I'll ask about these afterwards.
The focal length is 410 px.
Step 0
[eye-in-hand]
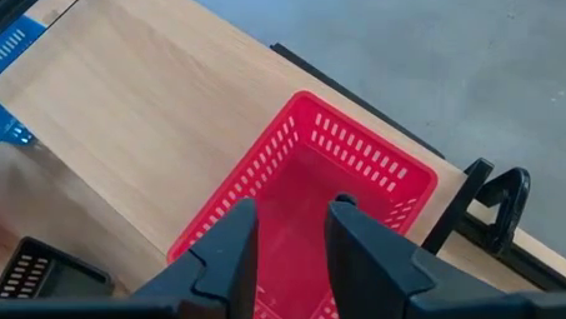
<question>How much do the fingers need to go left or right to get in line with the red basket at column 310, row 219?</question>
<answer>right: 0.034m</answer>
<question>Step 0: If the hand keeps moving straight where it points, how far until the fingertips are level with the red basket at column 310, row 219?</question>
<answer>~0.179m</answer>
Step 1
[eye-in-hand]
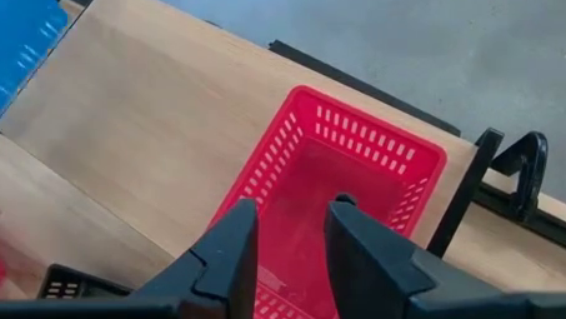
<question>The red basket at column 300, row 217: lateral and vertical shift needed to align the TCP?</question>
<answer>right: 0.026m; down: 0.107m</answer>
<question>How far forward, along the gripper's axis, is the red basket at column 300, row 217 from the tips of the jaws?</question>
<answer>~0.180m</answer>
